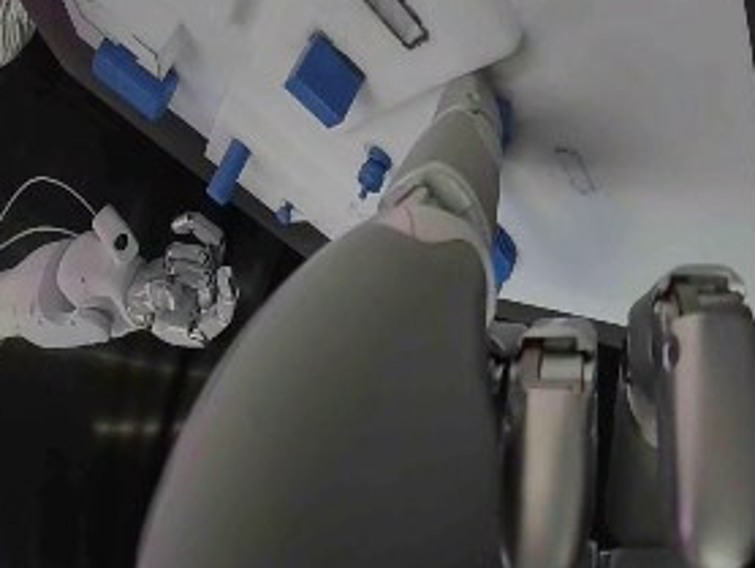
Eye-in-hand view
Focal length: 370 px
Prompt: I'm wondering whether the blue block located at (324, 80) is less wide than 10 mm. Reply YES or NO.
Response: NO.

